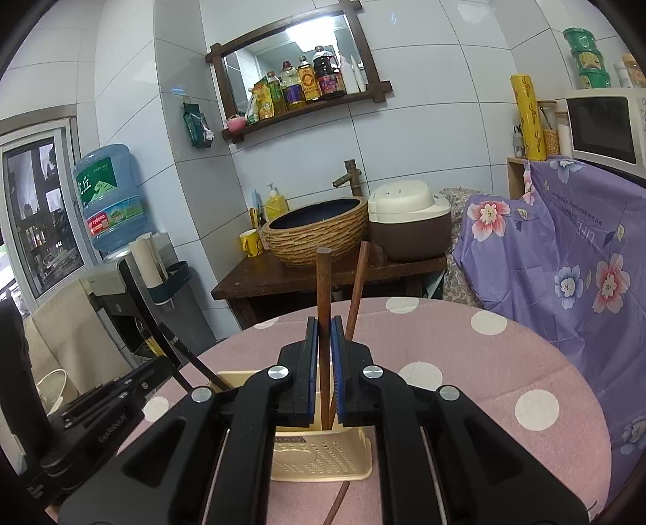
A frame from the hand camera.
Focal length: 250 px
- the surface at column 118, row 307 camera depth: 69 cm
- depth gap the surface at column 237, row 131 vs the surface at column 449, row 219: 35 cm
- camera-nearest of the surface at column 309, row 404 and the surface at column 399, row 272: the surface at column 309, row 404
